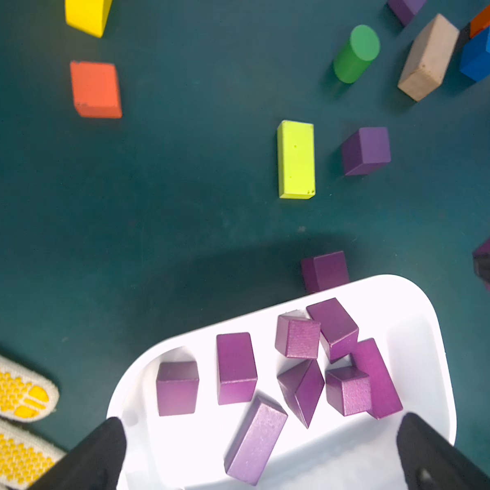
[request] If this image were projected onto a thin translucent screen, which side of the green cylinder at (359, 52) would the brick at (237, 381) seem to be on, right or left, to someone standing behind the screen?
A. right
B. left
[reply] A. right
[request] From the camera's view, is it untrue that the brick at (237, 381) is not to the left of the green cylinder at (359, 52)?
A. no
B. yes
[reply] B. yes
